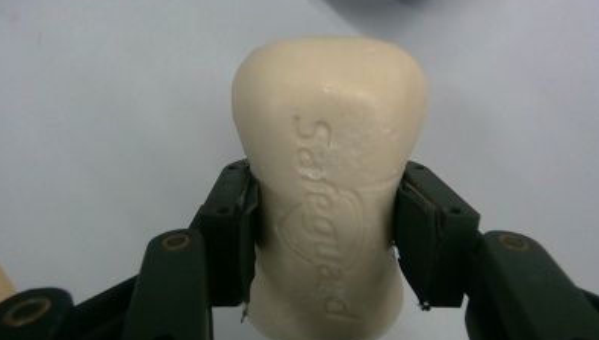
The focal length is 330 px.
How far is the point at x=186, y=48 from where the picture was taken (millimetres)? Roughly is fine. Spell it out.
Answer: Two hundred three millimetres
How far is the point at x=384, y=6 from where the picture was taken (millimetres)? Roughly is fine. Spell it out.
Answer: Two hundred one millimetres
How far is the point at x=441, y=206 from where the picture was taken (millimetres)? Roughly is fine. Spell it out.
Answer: Seventy-two millimetres
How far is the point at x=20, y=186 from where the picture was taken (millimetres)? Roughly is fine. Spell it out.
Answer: One hundred ninety-six millimetres
